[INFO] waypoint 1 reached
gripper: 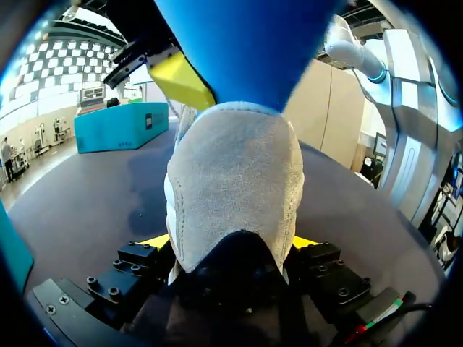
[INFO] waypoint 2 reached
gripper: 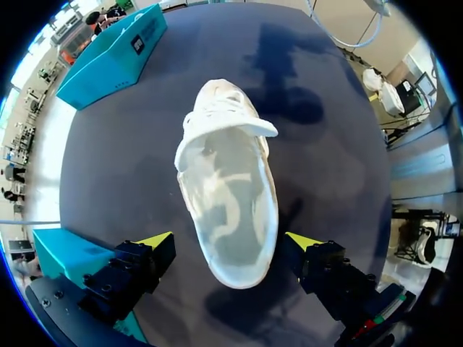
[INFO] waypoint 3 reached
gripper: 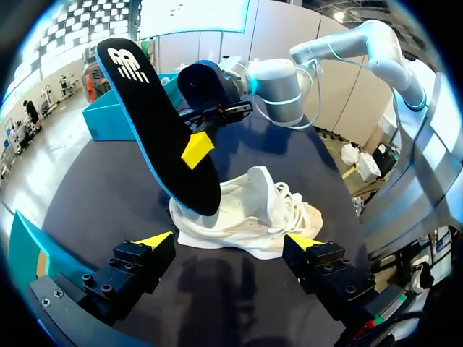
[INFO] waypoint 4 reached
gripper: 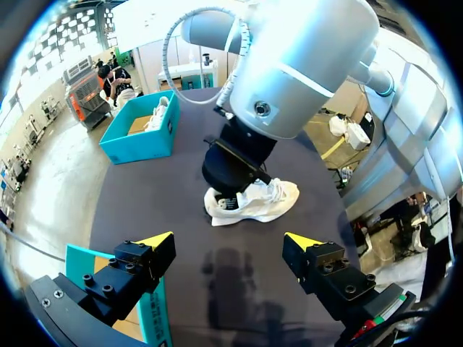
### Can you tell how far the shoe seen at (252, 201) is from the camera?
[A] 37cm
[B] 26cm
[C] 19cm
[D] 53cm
A

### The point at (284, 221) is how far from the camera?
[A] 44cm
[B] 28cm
A

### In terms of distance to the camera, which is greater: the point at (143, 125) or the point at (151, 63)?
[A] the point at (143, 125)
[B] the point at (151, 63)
B

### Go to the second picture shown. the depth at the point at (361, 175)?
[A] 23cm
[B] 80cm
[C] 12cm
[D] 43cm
A

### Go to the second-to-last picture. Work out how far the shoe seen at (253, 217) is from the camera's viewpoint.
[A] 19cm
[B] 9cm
A

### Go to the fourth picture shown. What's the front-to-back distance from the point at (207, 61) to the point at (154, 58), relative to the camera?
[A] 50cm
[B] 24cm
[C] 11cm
B

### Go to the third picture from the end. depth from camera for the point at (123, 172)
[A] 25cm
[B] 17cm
A

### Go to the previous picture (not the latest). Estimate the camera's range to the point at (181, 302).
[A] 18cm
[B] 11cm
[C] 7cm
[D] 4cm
A

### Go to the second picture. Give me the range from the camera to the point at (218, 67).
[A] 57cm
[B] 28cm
B

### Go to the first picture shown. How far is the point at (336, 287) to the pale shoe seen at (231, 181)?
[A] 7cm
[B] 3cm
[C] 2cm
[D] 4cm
A

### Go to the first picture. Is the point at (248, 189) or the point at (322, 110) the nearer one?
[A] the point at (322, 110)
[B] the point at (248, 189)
B

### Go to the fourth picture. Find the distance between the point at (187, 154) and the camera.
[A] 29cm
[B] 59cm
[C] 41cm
B

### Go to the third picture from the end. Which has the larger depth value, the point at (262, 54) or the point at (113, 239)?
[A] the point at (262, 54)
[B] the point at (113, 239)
A

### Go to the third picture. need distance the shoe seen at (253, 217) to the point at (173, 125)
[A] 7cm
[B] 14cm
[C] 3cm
B

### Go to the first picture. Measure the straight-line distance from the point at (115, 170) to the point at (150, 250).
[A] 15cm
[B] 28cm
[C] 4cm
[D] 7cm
B

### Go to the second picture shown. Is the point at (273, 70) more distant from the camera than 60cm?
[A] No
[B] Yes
A

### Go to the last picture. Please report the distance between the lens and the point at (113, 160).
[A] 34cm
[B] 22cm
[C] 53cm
C

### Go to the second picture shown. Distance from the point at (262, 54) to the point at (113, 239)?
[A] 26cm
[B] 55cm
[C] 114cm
B

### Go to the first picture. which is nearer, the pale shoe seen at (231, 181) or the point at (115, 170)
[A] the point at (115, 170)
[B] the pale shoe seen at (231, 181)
B

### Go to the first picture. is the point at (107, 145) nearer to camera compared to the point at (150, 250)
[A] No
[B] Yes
A

